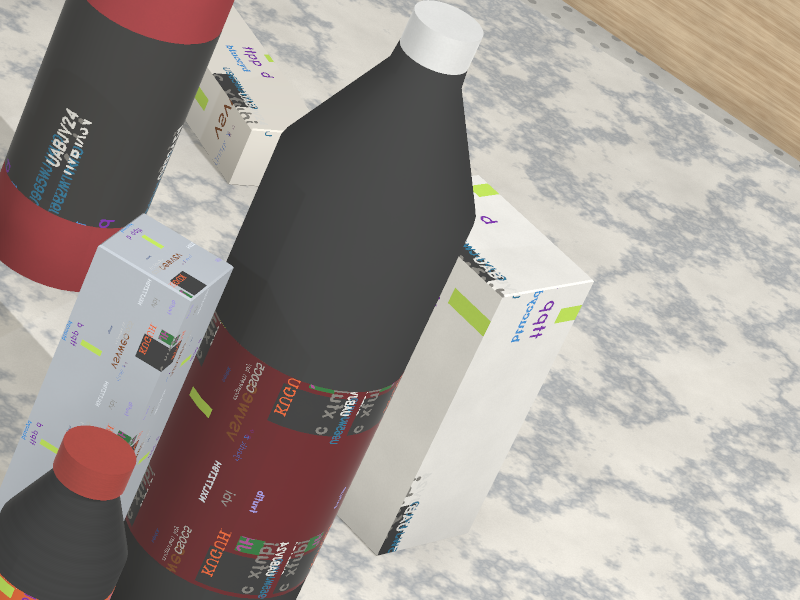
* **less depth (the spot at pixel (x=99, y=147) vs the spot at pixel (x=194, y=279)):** the spot at pixel (x=194, y=279)
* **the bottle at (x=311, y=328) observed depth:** 133 centimetres
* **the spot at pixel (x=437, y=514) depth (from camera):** 156 centimetres
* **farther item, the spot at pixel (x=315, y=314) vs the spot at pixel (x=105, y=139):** the spot at pixel (x=105, y=139)
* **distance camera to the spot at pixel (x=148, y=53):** 156 centimetres
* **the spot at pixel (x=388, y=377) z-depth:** 136 centimetres
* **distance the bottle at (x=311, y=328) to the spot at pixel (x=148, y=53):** 27 centimetres
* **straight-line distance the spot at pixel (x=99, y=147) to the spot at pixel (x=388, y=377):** 28 centimetres
